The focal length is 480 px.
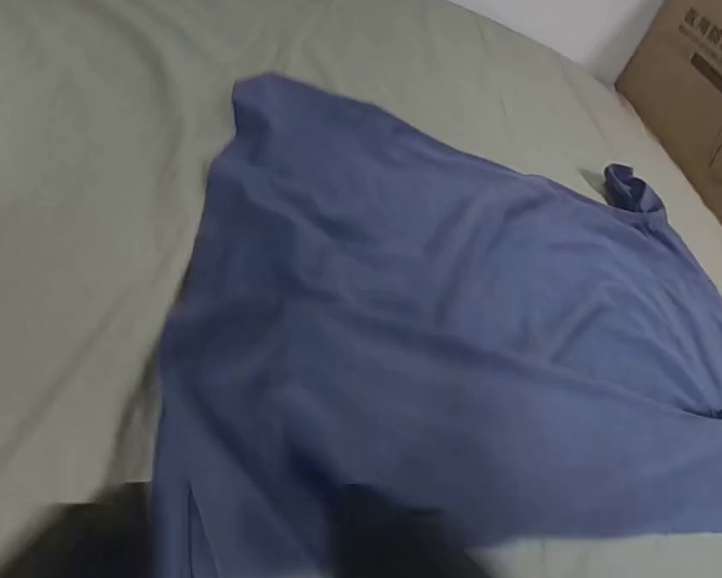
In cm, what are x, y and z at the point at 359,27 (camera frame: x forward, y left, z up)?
(59.3, -1.2, 35.0)

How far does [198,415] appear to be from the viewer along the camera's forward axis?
0.197 meters

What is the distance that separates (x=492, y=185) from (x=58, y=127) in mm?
367

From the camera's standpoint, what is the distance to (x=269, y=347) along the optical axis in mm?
232

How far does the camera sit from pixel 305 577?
0.178 meters

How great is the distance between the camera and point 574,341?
0.351m

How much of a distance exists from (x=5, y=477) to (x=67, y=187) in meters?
0.176

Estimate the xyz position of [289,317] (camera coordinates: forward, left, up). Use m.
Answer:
(0.248, 0.037, -0.015)

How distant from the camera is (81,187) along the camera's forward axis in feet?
0.819

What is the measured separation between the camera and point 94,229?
236mm

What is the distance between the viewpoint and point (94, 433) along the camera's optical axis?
17.3cm

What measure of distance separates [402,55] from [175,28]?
28.9cm

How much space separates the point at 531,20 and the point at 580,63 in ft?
0.631

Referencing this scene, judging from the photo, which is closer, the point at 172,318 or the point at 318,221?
the point at 172,318

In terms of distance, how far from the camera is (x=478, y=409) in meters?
0.271

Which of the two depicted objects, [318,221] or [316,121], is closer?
[318,221]

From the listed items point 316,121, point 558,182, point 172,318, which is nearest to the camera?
point 172,318

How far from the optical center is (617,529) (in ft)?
0.865

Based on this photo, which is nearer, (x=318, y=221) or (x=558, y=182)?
(x=318, y=221)

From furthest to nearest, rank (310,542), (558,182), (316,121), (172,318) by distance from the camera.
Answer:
(558,182)
(316,121)
(172,318)
(310,542)

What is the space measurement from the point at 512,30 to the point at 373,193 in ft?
2.920

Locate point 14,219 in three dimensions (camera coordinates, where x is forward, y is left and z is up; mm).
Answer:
(217, 189, 39)

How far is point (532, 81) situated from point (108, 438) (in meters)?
0.816
